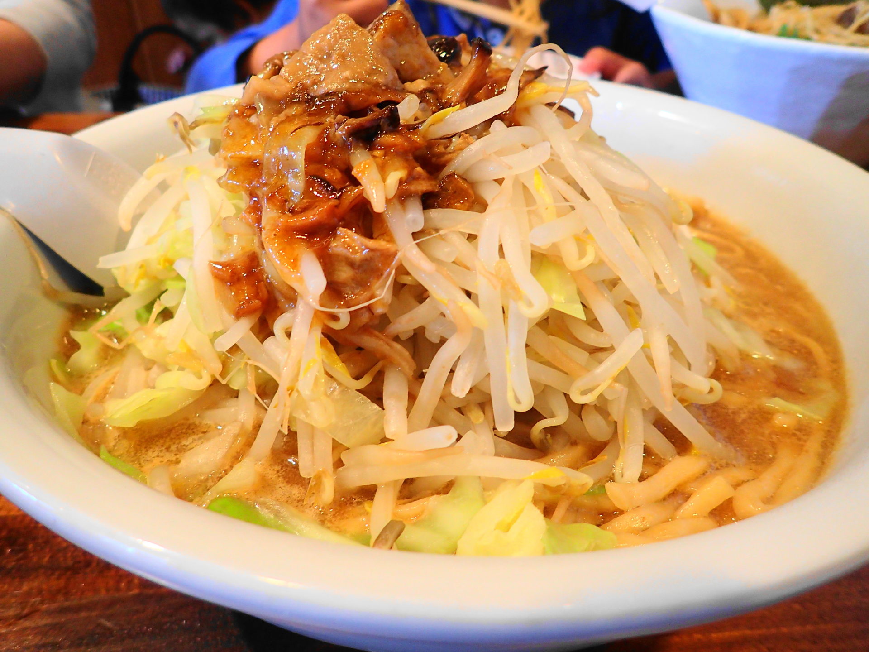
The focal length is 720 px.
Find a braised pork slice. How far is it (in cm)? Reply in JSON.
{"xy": [341, 63], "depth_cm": 20.1}
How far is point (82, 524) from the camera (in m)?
0.14
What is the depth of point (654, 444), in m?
0.20
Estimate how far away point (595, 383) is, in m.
0.20
